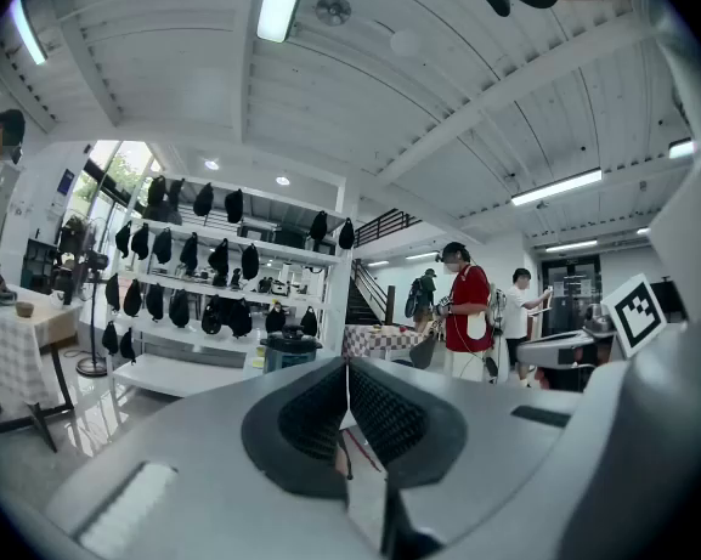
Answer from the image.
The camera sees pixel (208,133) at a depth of 5 feet.
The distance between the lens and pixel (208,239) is 4 feet.
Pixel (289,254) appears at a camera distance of 5 feet.
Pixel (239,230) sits 5 feet from the camera.
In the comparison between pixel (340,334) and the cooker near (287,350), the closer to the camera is the cooker near (287,350).
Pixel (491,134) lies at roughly 4 feet from the camera.
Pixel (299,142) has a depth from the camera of 6 feet.
